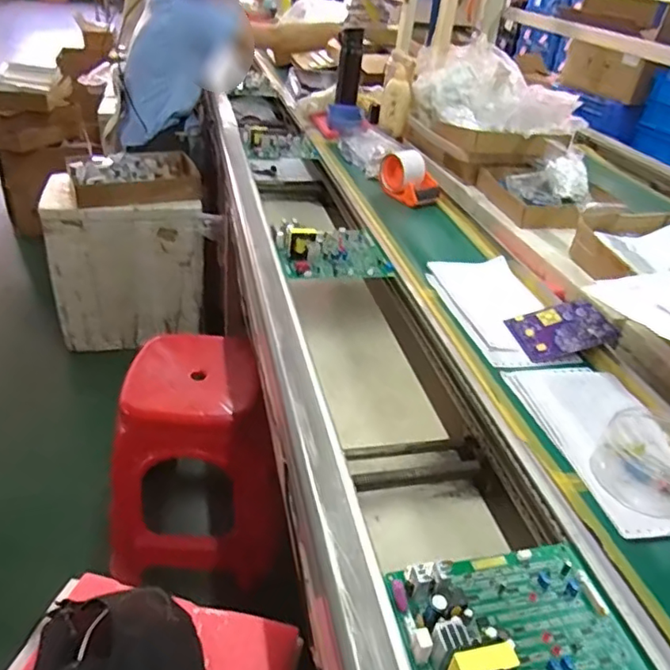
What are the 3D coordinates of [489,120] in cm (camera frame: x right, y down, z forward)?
(34.2, -47.5, 125.9)

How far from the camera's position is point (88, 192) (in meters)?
1.563

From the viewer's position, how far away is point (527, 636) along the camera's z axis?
44.8 centimetres

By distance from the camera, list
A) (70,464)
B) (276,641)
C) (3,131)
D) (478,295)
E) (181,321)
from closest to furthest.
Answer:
(276,641) < (478,295) < (70,464) < (181,321) < (3,131)

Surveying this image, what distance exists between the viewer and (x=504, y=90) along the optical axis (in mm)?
1293

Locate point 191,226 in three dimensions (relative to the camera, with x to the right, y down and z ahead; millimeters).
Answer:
(-429, -325, 1691)

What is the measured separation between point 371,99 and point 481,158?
0.613 meters

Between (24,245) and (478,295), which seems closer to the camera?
(478,295)

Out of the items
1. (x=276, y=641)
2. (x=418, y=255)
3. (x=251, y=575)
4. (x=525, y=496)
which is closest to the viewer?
(x=525, y=496)

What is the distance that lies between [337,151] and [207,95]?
65.9 centimetres

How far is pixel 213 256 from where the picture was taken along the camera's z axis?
1726mm

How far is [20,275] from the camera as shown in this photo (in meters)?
2.428

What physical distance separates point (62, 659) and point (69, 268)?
51.03 inches

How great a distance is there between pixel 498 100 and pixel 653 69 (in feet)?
4.556

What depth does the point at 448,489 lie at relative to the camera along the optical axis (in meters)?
0.695

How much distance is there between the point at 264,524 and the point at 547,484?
0.744m

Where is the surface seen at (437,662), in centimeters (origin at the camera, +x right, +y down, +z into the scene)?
(7.6, 24.2, 41.9)

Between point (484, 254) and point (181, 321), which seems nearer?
point (484, 254)

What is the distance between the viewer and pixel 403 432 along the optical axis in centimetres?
80.6

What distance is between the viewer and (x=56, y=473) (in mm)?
1526

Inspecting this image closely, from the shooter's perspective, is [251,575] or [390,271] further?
[251,575]

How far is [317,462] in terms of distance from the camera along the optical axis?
553mm

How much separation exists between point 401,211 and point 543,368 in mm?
556
